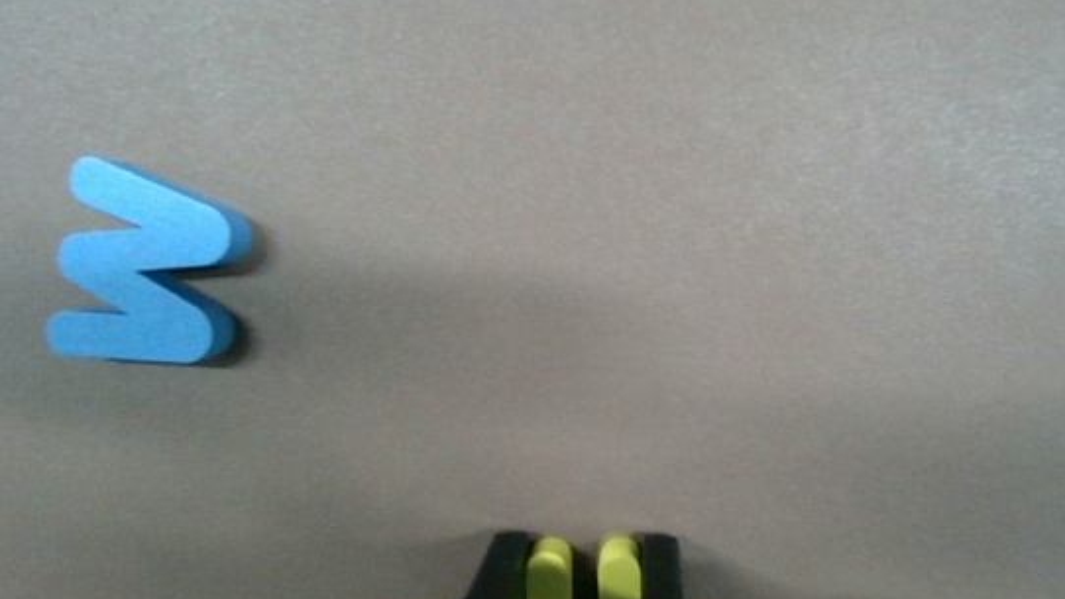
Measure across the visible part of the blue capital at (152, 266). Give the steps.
True size: about 3.4 cm
Opposite edges: (139, 359), (165, 182)
Apparent size = sqrt((165 - 139)^2 + (359 - 182)^2) = 179 px
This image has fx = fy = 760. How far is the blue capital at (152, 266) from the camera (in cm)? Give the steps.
Distance = focal length * true size / apparent size = 760 * 3.4 / 179 = 14.4 cm
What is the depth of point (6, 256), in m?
0.15
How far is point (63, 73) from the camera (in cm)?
14.5
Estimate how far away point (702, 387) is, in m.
0.15
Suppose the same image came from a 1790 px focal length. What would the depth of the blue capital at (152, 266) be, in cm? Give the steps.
Distance = focal length * true size / apparent size = 1790 * 3.4 / 179 = 34.0 cm
